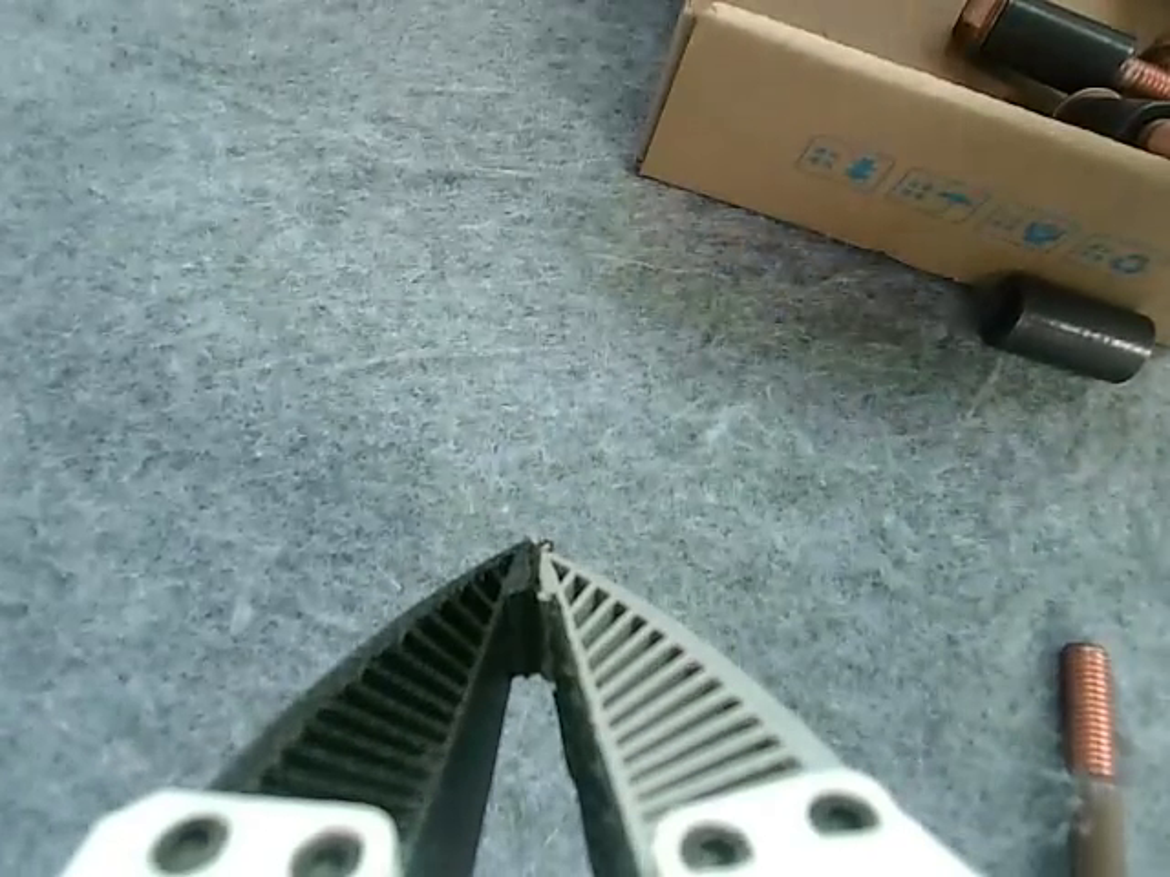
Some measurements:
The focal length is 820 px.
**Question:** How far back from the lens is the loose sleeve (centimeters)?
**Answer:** 19.2 cm

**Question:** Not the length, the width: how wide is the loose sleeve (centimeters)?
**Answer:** 1.7 cm

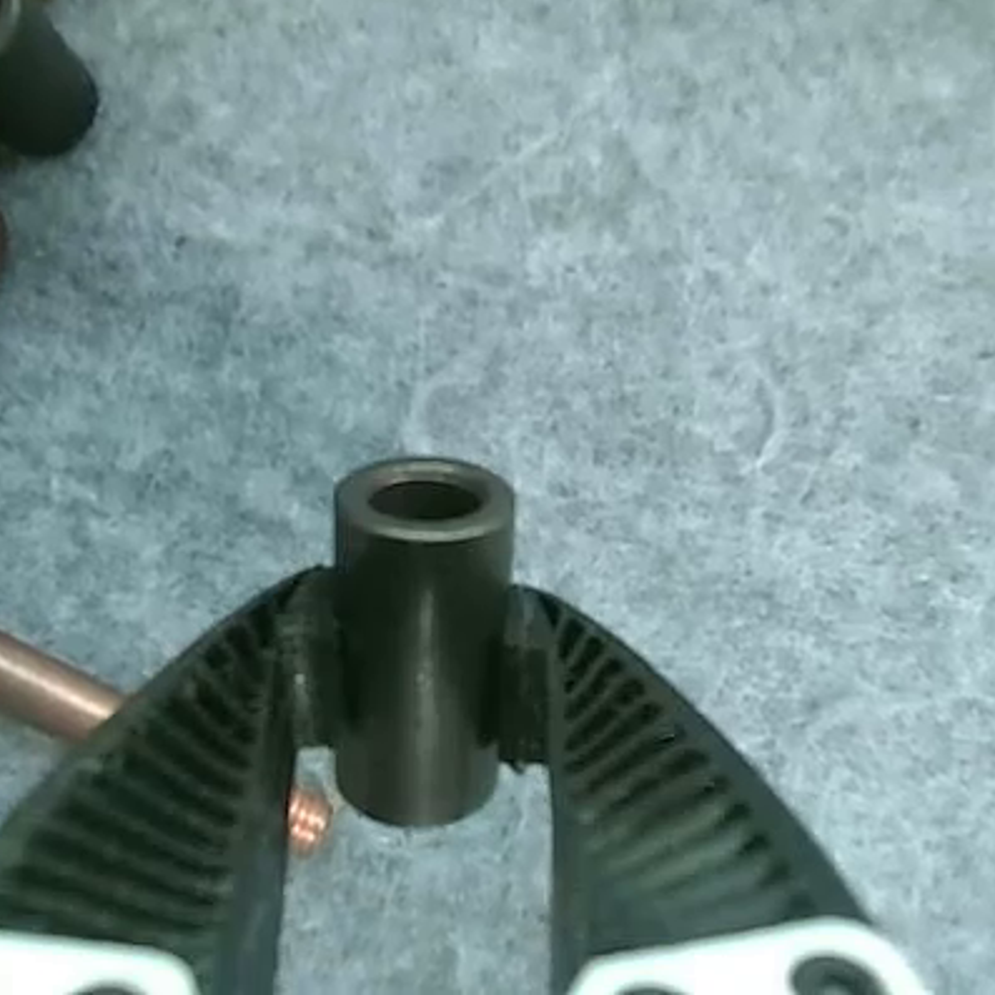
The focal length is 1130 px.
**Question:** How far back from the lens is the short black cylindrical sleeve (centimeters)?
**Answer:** 11.1 cm

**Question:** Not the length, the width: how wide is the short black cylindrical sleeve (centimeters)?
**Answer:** 1.6 cm

